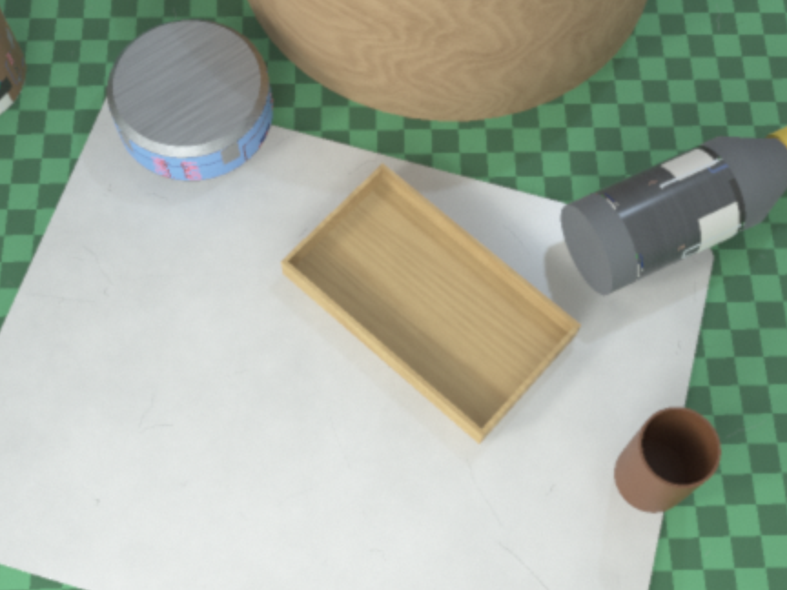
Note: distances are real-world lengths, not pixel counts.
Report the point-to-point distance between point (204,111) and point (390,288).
133 millimeters
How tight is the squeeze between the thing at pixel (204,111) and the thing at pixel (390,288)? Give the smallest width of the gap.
59 millimeters
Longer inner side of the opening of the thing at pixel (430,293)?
131 millimeters
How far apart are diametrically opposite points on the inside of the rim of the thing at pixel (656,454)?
34 millimeters
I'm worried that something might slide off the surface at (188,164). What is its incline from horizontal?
89 deg
